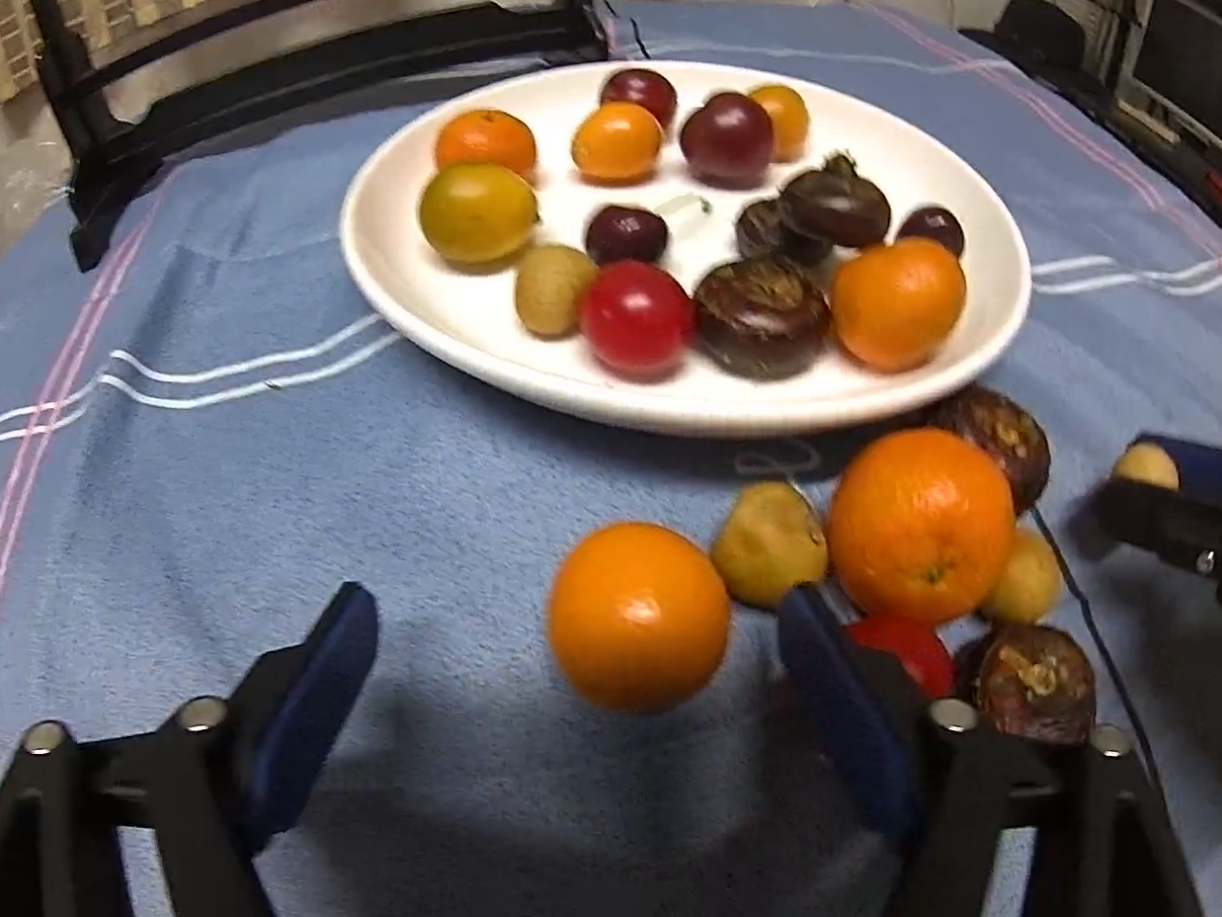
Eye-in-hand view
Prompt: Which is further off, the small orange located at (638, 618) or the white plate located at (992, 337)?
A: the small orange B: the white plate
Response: B

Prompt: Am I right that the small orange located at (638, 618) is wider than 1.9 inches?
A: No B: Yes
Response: A

